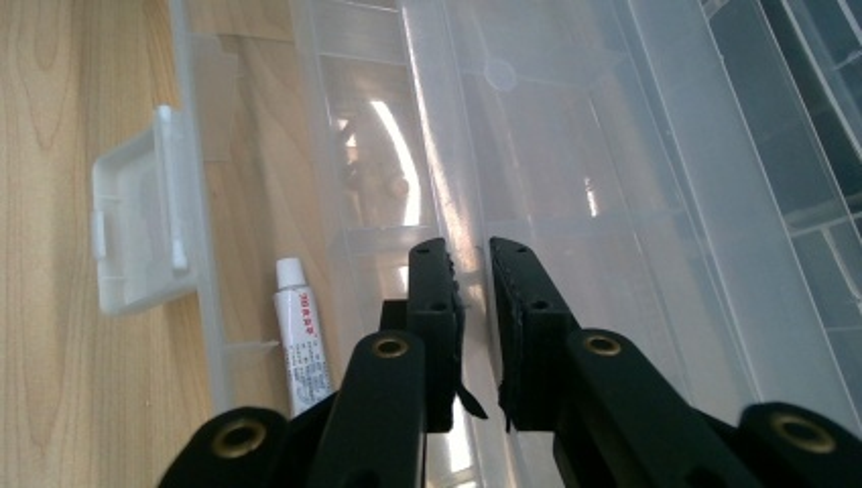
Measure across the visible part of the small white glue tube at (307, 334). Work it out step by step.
Physical size ≈ 1.8 cm
Edges: (284, 338), (320, 332)
Size in pixels = √((320 - 284)² + (338 - 332)²) = 36 px
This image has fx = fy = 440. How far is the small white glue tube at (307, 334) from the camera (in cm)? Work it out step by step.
Depth = focal length · physical size / size in pixels = 440 · 1.8 / 36 = 22.0 cm
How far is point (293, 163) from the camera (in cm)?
27.9
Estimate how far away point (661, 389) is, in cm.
6.1
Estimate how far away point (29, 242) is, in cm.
20.9
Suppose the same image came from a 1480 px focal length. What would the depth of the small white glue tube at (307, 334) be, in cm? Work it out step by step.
Depth = focal length · physical size / size in pixels = 1480 · 1.8 / 36 = 74.0 cm
